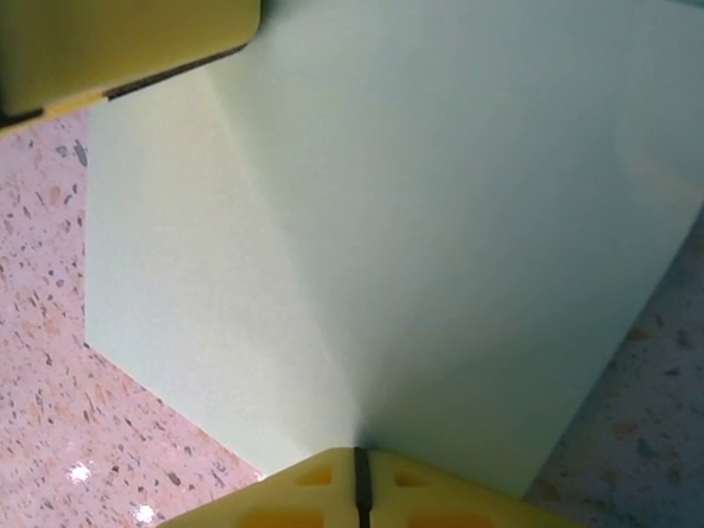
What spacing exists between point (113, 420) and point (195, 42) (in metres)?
0.102

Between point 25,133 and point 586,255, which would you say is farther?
point 25,133

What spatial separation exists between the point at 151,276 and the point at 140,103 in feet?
0.107

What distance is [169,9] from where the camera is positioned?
2.22 inches

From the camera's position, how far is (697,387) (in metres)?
0.062

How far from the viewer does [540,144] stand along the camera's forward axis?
6.4 cm

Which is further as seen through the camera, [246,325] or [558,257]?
[246,325]

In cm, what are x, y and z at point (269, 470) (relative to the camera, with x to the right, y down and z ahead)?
(-1.6, 4.0, 10.6)

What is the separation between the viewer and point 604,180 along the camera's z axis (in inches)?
2.41

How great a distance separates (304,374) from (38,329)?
82 millimetres

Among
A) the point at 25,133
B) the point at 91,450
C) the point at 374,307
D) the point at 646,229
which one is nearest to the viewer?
the point at 646,229

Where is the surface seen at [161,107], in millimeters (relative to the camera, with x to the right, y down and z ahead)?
(-32, -26, 92)

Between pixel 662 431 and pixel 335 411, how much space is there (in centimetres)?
4.9

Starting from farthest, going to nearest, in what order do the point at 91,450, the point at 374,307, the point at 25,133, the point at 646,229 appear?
the point at 91,450
the point at 25,133
the point at 374,307
the point at 646,229

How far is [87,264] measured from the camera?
0.383 feet

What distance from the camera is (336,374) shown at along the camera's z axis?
0.090 meters

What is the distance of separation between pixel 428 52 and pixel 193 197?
0.048 meters

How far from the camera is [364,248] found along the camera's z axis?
0.080 metres

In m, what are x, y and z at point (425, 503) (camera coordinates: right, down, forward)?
(0.010, 0.031, 0.070)

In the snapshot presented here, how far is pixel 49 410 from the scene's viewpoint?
14.7cm

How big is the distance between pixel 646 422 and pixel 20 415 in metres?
0.163

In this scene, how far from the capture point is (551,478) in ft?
0.248

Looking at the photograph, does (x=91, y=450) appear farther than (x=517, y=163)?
Yes
